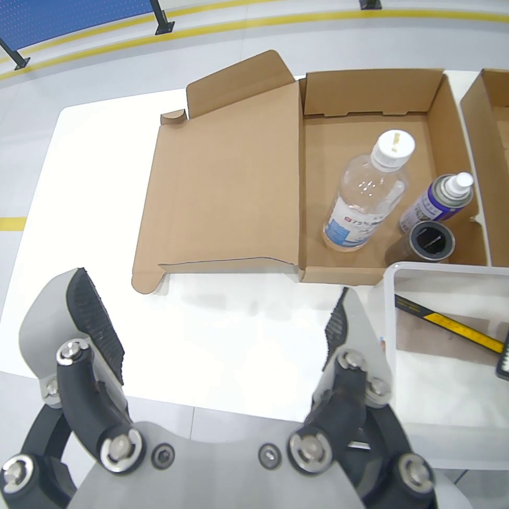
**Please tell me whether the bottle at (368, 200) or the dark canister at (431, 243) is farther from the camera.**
dark canister

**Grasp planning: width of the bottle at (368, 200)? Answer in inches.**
2.5

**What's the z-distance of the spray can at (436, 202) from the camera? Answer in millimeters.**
277

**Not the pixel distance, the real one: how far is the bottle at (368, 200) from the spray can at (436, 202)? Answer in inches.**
4.2

